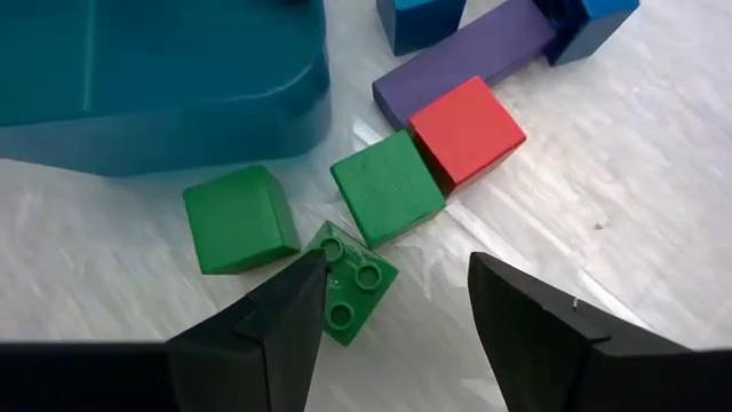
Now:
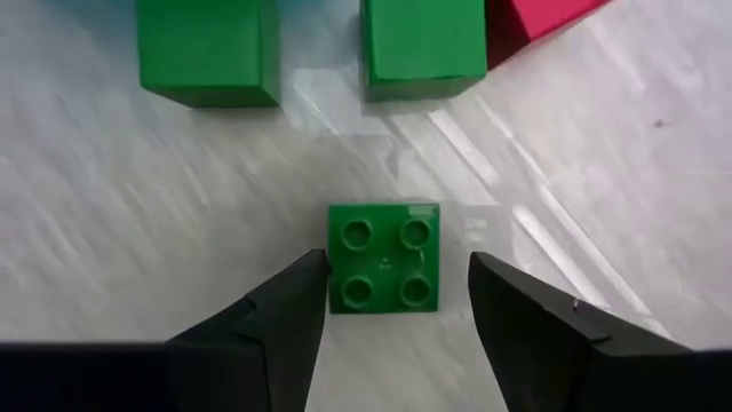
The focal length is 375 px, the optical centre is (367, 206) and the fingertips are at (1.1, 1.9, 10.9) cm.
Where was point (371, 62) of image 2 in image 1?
[361, 228]
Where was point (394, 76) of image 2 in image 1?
[381, 233]
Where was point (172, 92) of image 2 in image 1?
[223, 269]
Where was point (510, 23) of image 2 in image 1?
[444, 174]
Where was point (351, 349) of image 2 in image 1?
out of view
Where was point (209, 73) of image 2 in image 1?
[246, 243]
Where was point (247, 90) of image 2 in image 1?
[273, 249]
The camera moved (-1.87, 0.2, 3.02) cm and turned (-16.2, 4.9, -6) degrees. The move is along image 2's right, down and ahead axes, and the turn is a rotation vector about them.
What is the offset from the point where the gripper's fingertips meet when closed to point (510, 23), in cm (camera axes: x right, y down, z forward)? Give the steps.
In image 1: (444, 174)
Lens distortion: small
Without the rotation = (444, 174) rotated by (16.2, -4.9, 6) degrees = (424, 70)
Disparity in x = 424 - 510 = -86 px
Pixels from centre = 424 - 367 = 57 px
Depth = (focal length × move right - pixels from centre × move ahead) / disparity = (375 × (-1.87) - 57 × 3.02) / (-86) = (-701.25 - 172.14) / (-86) = -873.39 / (-86) = 10.2 cm
Right of the camera = (x - centre x) × depth / focal length = (510 - 367) × 10.2 / 375 = 3.9 cm
Down from the camera = (y - centre y) × depth / focal length = (23 - 206) × 10.2 / 375 = -5.0 cm
From the fingertips = (right, down, depth) - fingertips = (3.9, -5.0, 10.2) - (1.1, 1.9, 10.9) = (2.8, -6.9, -0.7) cm
Between the fingers? no
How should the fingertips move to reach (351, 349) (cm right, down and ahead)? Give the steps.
In image 1: out of view, so can't triangulate
Estimated depth ≈ 13.2 cm
Right of the camera = (x - centre x) × depth / focal length = (351 - 367) × 13.2 / 375 = -0.6 cm
Down from the camera = (y - centre y) × depth / focal length = (349 - 206) × 13.2 / 375 = 5.0 cm
From the fingertips = (right, down, depth) - fingertips = (-0.6, 5.0, 13.2) - (1.1, 1.9, 10.9) = (-1.7, 3.1, 2.3) cm
Between the fingers? no
